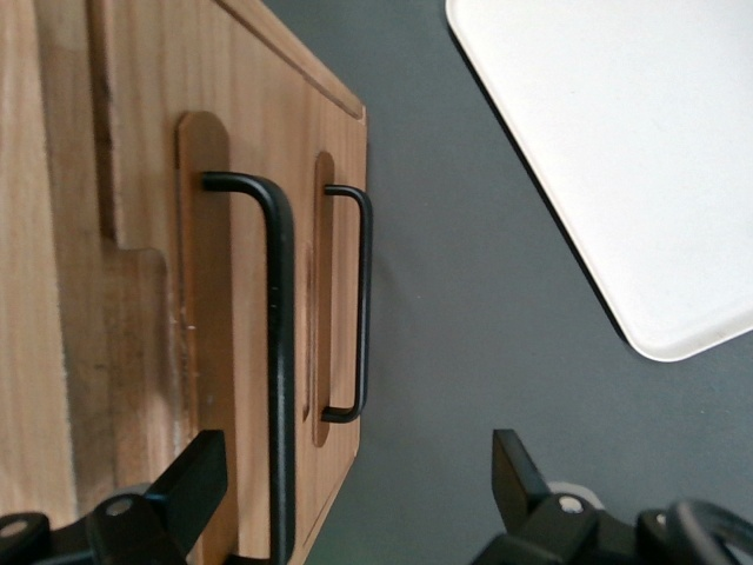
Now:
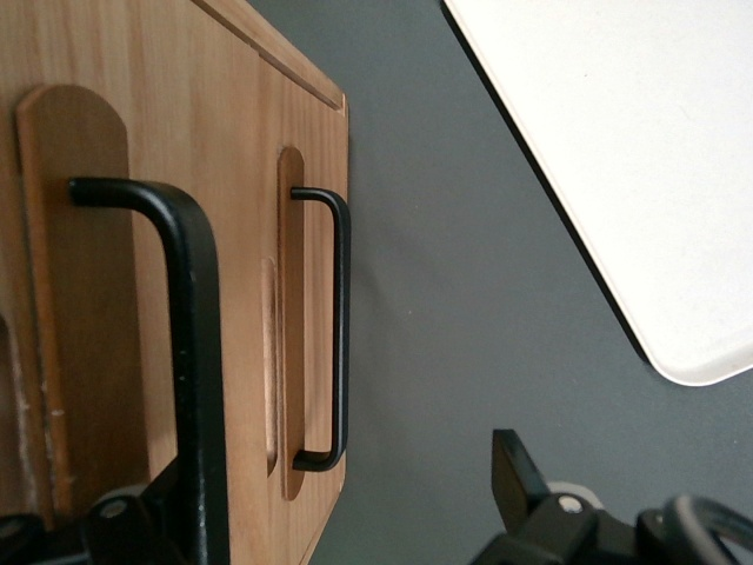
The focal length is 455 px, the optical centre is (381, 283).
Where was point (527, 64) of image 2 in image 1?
[523, 81]
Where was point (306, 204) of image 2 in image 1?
[335, 199]
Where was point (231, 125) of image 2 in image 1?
[285, 134]
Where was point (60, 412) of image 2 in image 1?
[193, 327]
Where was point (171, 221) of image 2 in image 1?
[269, 200]
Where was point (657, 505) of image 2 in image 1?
[634, 469]
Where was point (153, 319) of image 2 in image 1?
[239, 275]
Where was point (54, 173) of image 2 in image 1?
[195, 169]
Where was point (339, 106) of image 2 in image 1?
[360, 116]
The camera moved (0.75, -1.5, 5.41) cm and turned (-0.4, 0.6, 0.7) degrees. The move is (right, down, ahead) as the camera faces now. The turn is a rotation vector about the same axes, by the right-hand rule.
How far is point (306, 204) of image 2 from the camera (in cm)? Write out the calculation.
In image 1: (335, 199)
Lens distortion: small
Without the rotation = (335, 199) rotated by (0.4, -0.6, -0.7) degrees = (329, 196)
Parallax in x = 329 - 306 = 23 px
Pixels from centre = 329 - 381 = -52 px
Depth = (focal length · move right - pixels from centre · move ahead) / parallax = (455 · 0.75 - (-52) · 5.41) / 23 = (341.25 - (-281.32)) / 23 = 622.57 / 23 = 27.1 cm
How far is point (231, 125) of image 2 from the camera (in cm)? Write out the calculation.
In image 1: (285, 134)
Lens distortion: small
Without the rotation = (285, 134) rotated by (0.4, -0.6, -0.7) degrees = (278, 131)
Parallax in x = 278 - 231 = 47 px
Pixels from centre = 278 - 381 = -103 px
Depth = (focal length · move right - pixels from centre · move ahead) / parallax = (455 · 0.75 - (-103) · 5.41) / 47 = (341.25 - (-557.23)) / 47 = 898.48 / 47 = 19.1 cm
